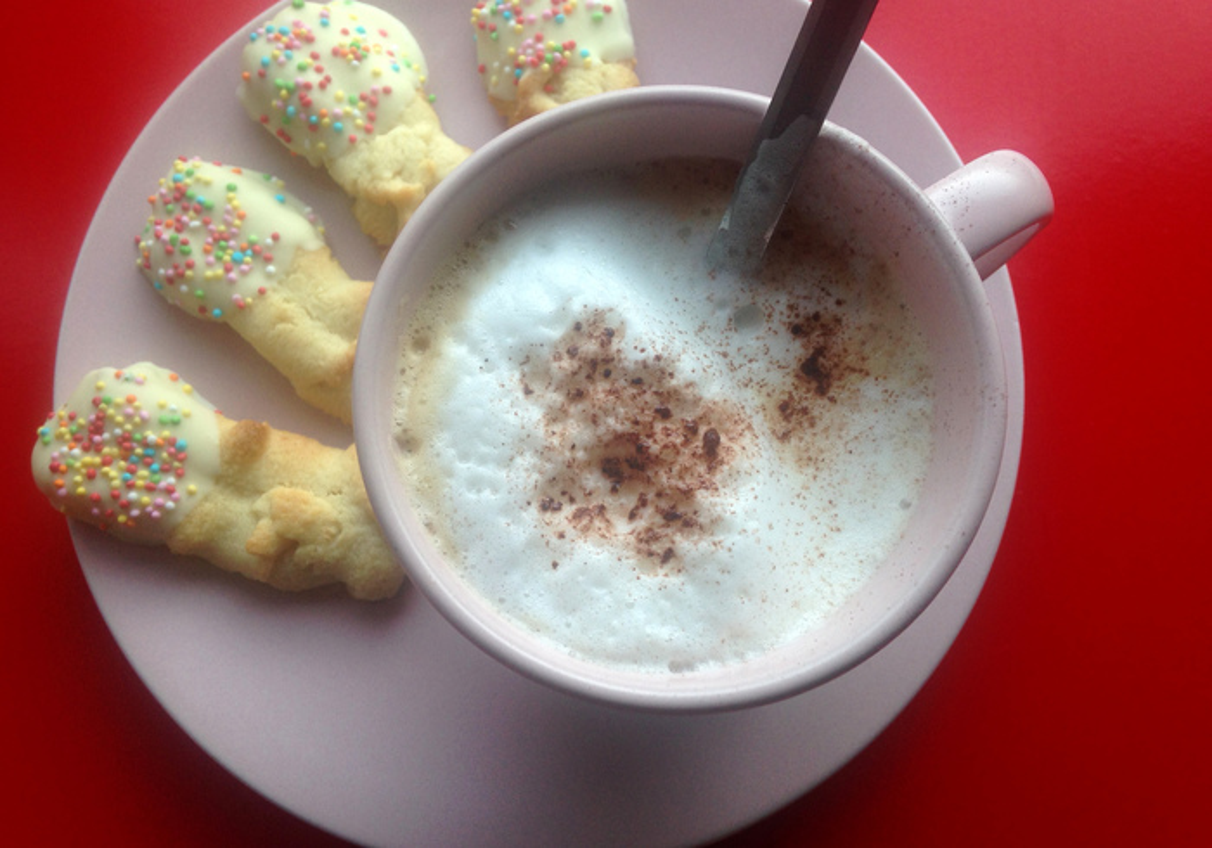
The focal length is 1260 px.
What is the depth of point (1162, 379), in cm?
26.6
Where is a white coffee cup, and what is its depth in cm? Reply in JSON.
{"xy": [935, 295], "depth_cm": 18.6}
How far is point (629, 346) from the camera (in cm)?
19.0
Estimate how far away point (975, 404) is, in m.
0.182
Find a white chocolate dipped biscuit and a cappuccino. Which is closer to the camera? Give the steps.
White chocolate dipped biscuit: pixel (212, 483), depth: about 21.4 cm
Cappuccino: pixel (660, 421), depth: about 19.0 cm
Depths: 19.0 < 21.4
Closer to the camera: cappuccino
